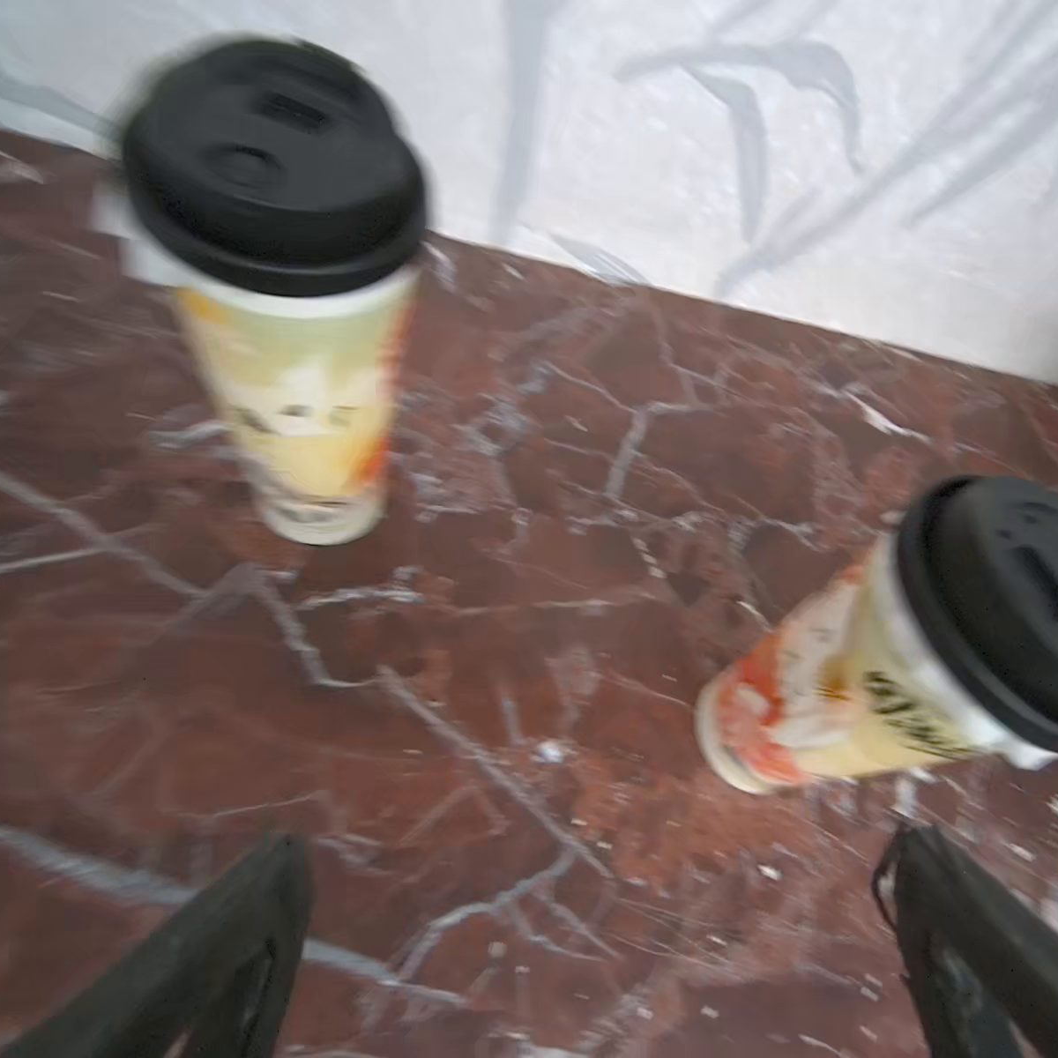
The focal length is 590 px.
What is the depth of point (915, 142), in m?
0.47
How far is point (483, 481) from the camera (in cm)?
36.1
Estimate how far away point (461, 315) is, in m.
0.42
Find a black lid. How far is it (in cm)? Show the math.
Pixel: (274, 178)
Edge pixels: (153, 235), (391, 116)
Apparent size = √((391 - 153)² + (235 - 116)²) = 266 px
Physical size ≈ 8.0 cm
Depth = focal length · physical size / apparent size = 590 · 8.0 / 266 = 17.7 cm
